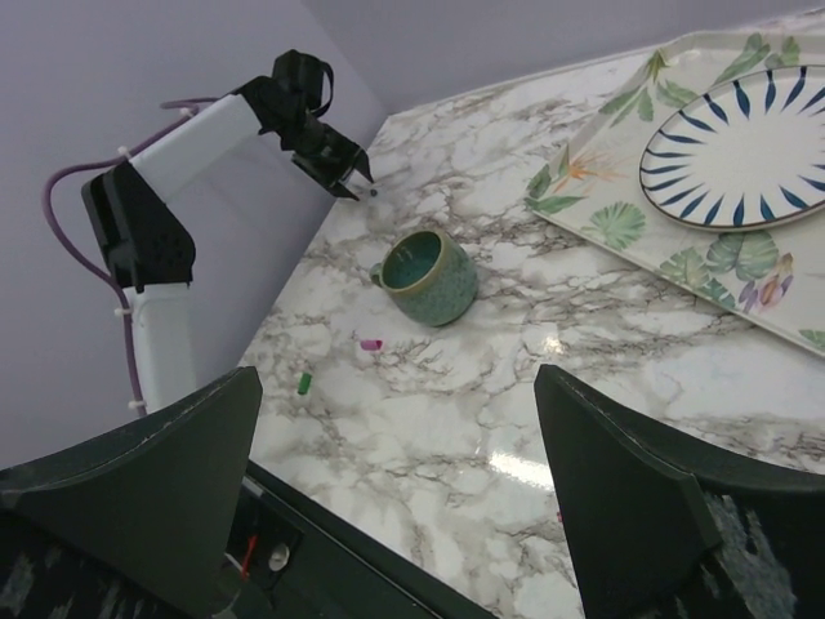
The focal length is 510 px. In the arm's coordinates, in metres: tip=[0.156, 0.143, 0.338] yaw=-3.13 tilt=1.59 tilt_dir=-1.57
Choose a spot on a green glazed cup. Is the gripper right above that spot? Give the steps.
Green glazed cup: pixel (440, 263)
Where the gripper would land: (669, 591)
Error right in the picture ≈ -0.117 m
Error up in the picture ≈ 0.325 m
Picture right, in the arm's axes = (cos(yaw), sin(yaw)) = (cos(-3.13), sin(-3.13)) = (-1.000, -0.012)
Picture up, in the arm's axes = (-sin(yaw), cos(yaw)) = (0.012, -1.000)
Move = error right · picture right + error up · picture up = -0.117 · (-1.000, -0.012) + 0.325 · (0.012, -1.000) = (0.121, -0.324) m
Goal = tip + move = (0.156, 0.143) + (0.121, -0.324) = (0.277, -0.181) m
Length of the move = √(0.121² + (-0.324)²) = 0.346 m
Lined up (within 0.02 m)? 0.346 ≥ 0.02, so no
